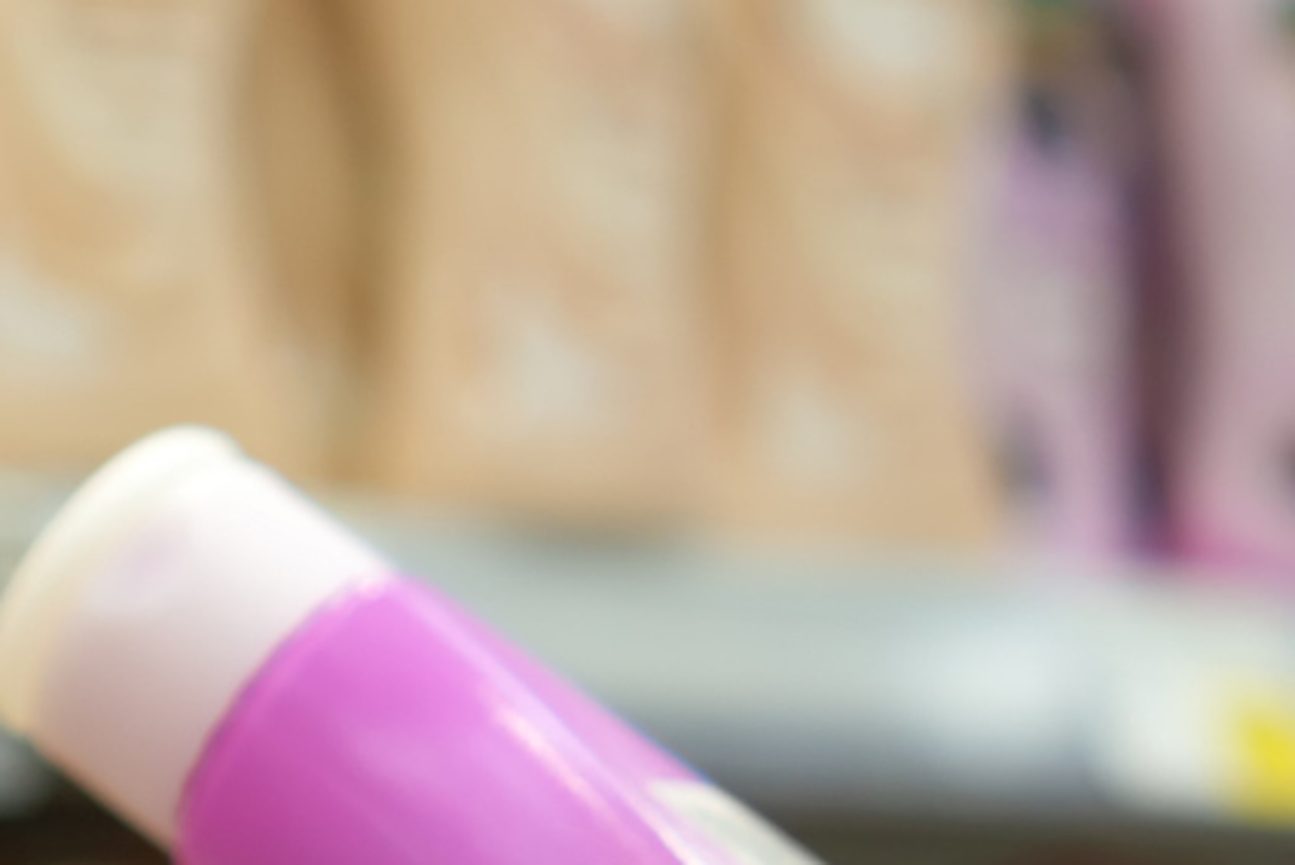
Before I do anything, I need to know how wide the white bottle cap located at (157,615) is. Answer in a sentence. A grasp on the white bottle cap located at (157,615) requires a jaw opening of about 0.039 m.
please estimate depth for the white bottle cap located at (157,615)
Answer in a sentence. The distance between the lens and the white bottle cap located at (157,615) is 0.499 m.
